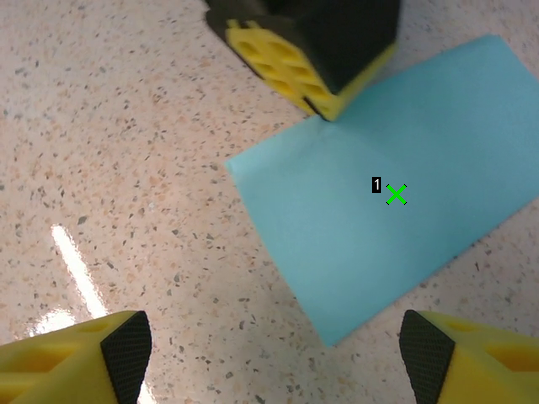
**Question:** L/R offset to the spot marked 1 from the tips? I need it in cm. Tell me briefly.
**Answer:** Looks like 6.5 cm right.

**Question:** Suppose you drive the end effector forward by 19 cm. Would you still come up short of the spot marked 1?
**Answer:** no

